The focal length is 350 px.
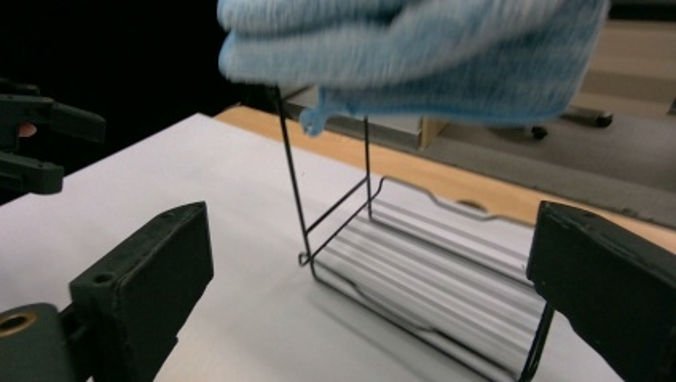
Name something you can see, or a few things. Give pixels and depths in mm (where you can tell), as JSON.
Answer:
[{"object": "rack", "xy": [423, 255], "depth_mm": 368}, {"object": "towels", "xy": [407, 54]}]

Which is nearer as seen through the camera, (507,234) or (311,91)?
(507,234)

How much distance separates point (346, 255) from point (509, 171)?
1.33 meters

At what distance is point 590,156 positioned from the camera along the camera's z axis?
4.949 ft

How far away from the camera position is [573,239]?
77 millimetres

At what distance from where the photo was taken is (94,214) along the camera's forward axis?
47.1 centimetres

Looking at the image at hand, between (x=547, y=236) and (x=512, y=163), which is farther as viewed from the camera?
(x=512, y=163)

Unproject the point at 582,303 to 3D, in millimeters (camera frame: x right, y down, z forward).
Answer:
(54, 25, 76)

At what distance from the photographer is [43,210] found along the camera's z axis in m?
0.49

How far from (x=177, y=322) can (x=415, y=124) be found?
1.63 meters

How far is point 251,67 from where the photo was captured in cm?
16.3

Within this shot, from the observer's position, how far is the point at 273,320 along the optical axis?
320 millimetres

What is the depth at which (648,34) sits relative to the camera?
39.93 inches

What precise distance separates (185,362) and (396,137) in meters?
1.55

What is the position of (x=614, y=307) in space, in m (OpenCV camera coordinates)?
(0.055, 0.023, 0.069)

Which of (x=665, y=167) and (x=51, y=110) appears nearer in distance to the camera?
(x=51, y=110)

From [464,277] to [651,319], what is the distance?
0.29 meters

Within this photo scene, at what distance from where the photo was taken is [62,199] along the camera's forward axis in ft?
1.66
